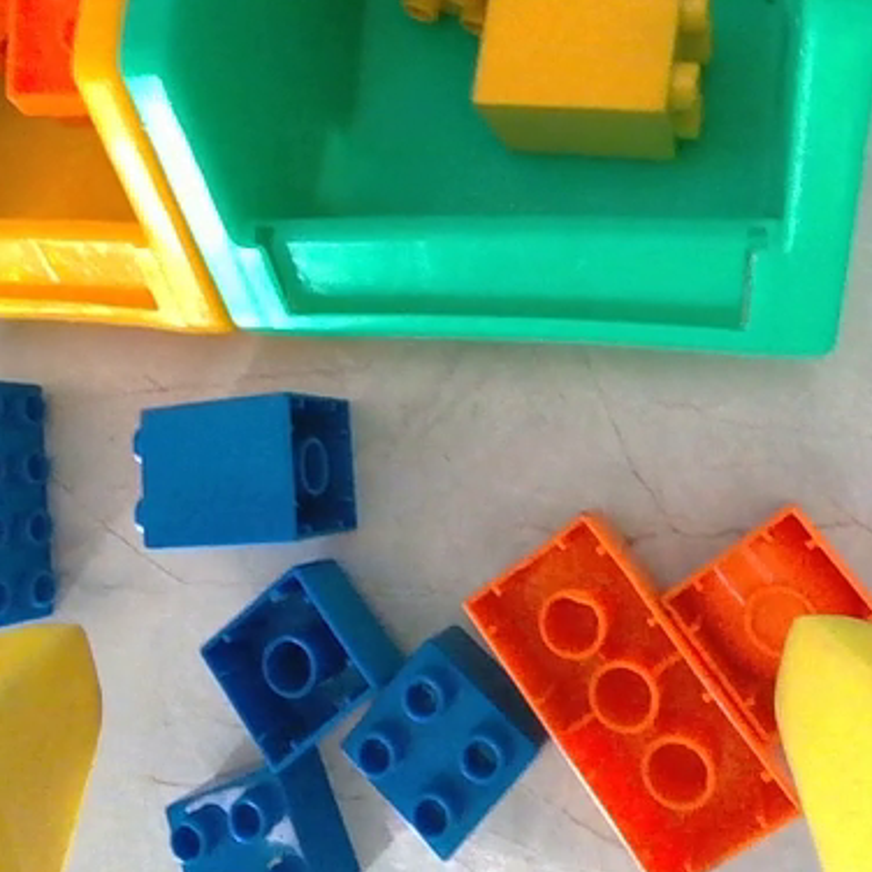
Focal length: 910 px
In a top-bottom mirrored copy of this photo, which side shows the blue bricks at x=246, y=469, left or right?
Left.

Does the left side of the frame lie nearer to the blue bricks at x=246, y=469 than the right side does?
Yes.

